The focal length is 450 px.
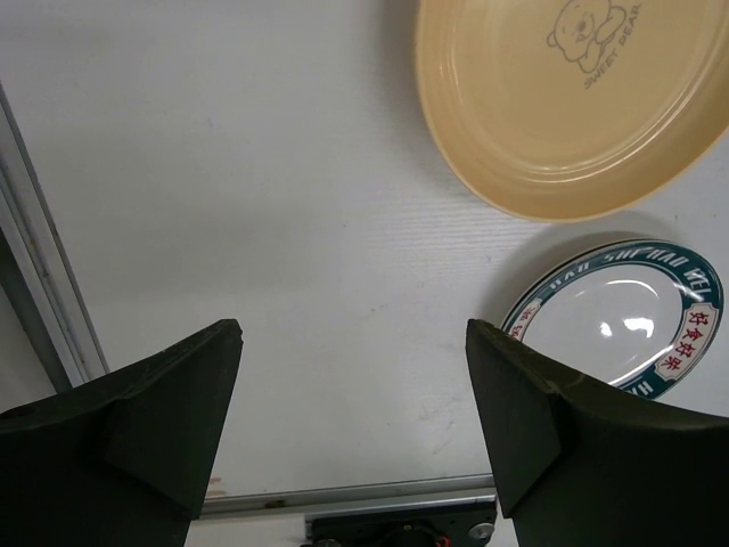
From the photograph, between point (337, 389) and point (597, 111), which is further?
point (337, 389)

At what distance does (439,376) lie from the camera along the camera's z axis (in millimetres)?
370

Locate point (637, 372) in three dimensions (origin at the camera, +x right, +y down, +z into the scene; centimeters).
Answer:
(23.1, 7.9, 37.8)

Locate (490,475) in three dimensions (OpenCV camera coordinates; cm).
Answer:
(12.5, 20.0, 45.3)

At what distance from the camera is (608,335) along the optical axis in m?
0.359

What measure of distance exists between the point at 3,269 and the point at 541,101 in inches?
14.55

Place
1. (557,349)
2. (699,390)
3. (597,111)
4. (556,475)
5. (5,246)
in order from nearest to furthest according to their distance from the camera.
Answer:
1. (556,475)
2. (597,111)
3. (5,246)
4. (557,349)
5. (699,390)

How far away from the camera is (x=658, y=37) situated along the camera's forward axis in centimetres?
24.4

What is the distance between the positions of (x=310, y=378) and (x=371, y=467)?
131 millimetres

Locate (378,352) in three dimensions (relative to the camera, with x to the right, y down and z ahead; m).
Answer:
(0.009, 0.057, 0.348)

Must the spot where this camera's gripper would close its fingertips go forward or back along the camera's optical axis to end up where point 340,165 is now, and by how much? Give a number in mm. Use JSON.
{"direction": "forward", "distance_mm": 119}

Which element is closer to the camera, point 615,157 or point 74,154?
point 74,154

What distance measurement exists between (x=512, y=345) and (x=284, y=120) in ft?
0.634

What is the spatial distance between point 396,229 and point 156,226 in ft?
0.496

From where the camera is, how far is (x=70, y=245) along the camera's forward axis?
27.5cm

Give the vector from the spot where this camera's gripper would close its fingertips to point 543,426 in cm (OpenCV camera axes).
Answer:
(3.9, 1.1, -6.6)

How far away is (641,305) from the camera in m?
0.347

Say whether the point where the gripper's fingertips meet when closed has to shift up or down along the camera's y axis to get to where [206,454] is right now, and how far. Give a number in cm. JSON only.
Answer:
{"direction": "down", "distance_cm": 3.0}

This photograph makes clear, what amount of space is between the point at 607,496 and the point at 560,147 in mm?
247

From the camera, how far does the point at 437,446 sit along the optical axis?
0.418 metres

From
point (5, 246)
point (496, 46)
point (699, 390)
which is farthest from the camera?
point (699, 390)

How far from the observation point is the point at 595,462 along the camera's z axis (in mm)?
65

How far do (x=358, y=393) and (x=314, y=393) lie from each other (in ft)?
0.117

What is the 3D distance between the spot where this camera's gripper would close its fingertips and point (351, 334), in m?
0.188

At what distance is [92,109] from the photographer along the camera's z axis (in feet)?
0.775

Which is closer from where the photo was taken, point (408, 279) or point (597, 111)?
point (597, 111)

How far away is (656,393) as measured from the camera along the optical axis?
14.95 inches
